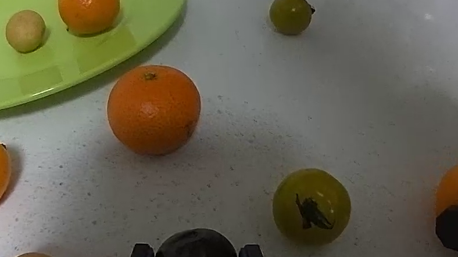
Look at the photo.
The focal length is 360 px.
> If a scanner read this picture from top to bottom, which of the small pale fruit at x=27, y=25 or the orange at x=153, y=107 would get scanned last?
the orange
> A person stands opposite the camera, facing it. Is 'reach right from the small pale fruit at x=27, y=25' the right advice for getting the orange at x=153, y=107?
no
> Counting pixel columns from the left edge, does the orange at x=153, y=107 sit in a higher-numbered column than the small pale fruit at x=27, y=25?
yes
